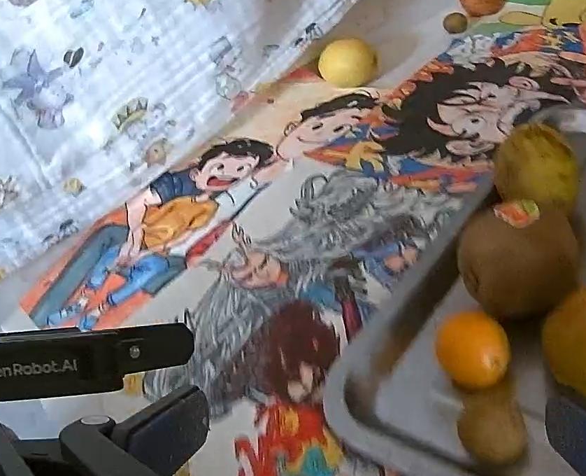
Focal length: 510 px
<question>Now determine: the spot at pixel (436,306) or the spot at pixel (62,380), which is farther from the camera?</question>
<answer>spot at pixel (436,306)</answer>
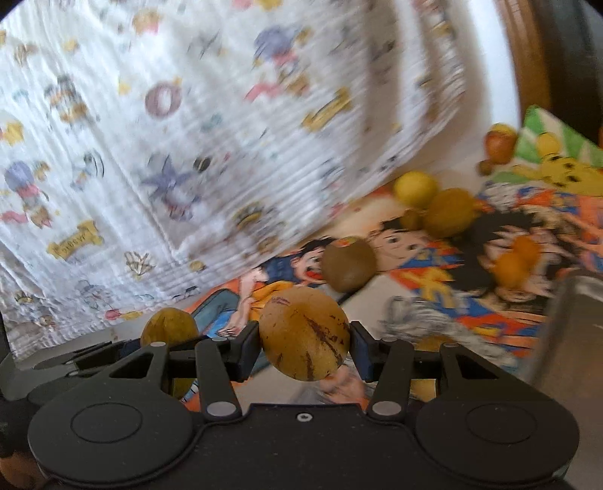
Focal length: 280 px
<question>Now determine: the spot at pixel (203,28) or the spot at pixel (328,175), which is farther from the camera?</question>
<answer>spot at pixel (328,175)</answer>
